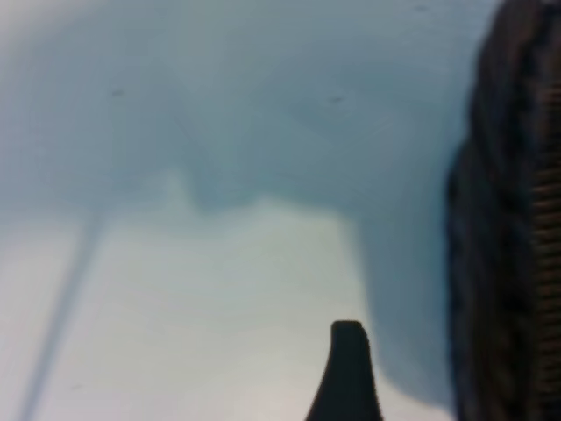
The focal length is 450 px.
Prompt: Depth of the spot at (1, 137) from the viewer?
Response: Around 11.4 centimetres.

